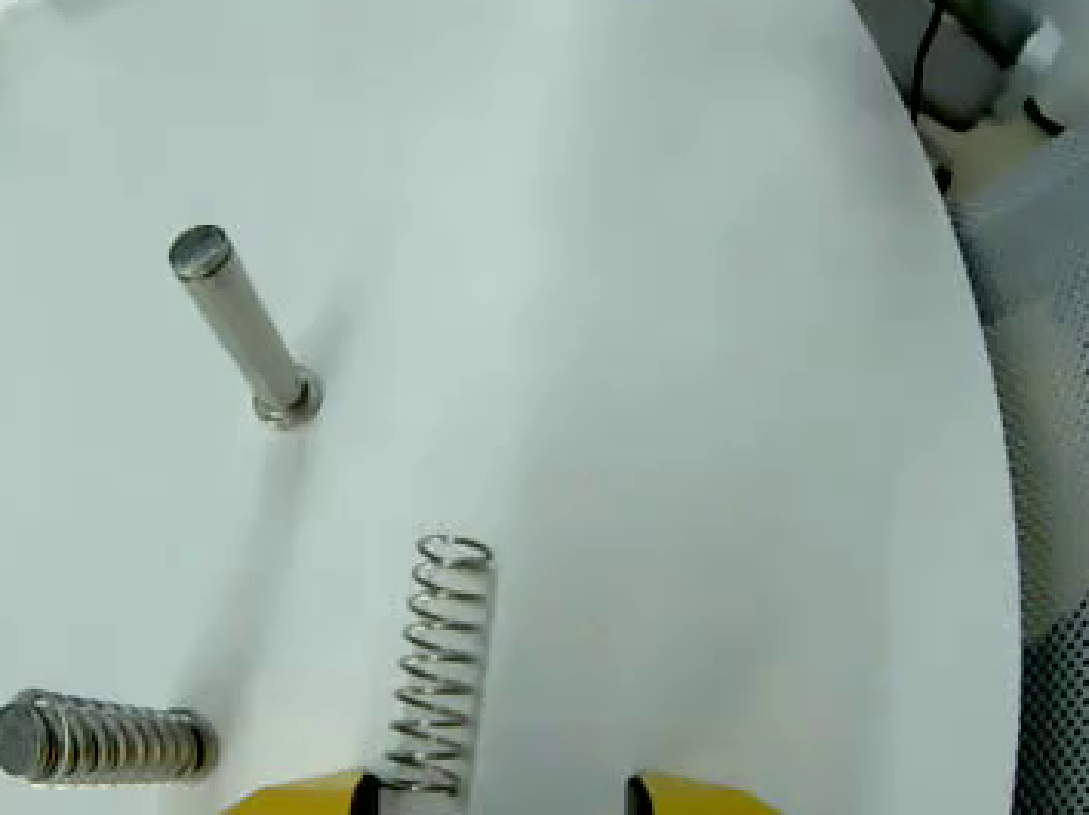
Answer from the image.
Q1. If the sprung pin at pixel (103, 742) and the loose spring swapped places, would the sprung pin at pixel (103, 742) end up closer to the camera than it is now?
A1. no

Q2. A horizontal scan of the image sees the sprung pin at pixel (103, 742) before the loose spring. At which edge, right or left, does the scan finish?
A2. right

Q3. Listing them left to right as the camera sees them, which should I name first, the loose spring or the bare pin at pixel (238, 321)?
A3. the bare pin

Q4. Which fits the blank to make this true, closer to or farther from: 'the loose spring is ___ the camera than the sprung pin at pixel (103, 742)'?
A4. farther from

